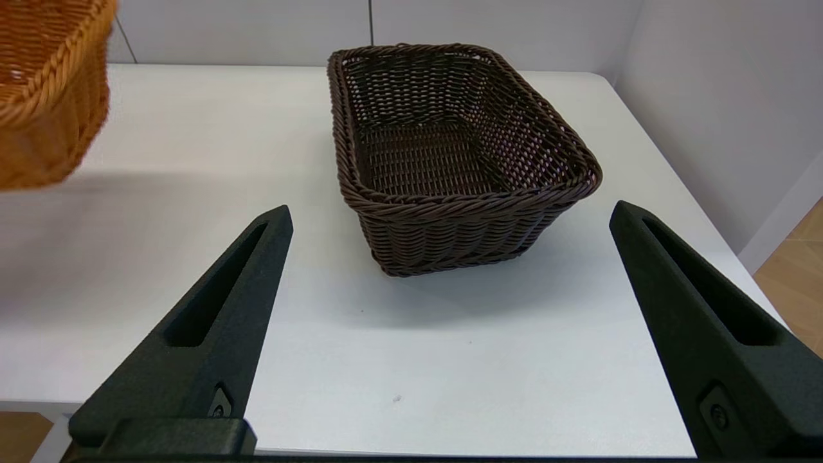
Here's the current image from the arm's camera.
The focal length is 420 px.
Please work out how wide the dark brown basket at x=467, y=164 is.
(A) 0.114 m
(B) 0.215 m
(B)
